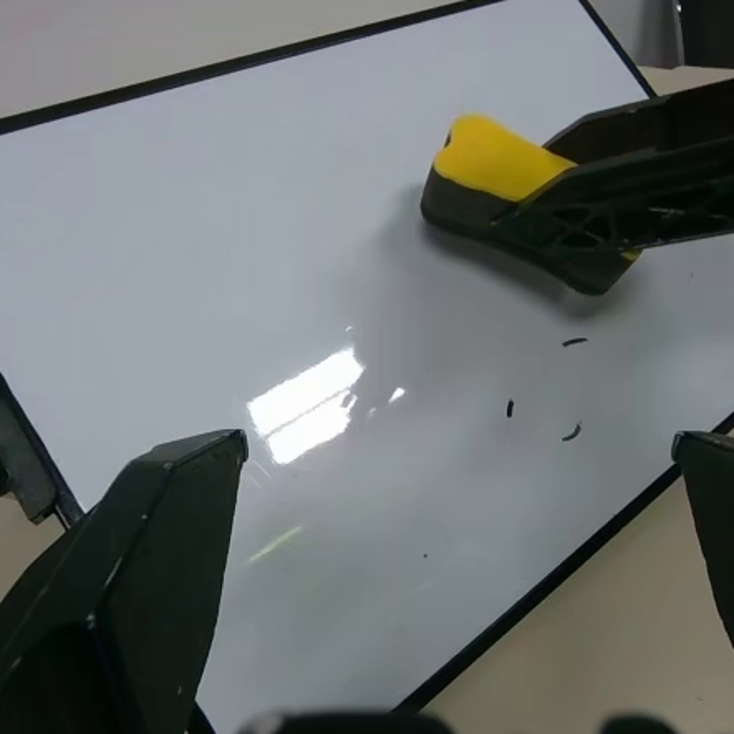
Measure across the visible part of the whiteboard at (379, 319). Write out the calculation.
Real size ~ 19.0 cm
Edge pixels: (222, 76), (545, 575)
Size in the image = sqrt((545 - 222)**2 + (575 - 76)**2) = 594 px
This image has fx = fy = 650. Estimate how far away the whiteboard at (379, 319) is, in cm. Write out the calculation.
Depth = focal length * real size / size in the image = 650 * 19.0 / 594 = 20.8 cm
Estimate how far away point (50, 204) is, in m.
0.180
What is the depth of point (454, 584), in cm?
18.3
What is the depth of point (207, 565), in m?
0.087
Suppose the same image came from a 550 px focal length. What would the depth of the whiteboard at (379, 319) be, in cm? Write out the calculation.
Depth = focal length * real size / size in the image = 550 * 19.0 / 594 = 17.6 cm
